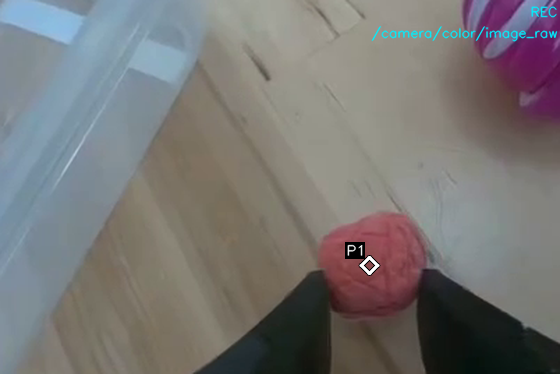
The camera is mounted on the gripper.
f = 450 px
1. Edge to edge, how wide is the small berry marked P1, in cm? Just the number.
2.4
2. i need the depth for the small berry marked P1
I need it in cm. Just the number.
9.7
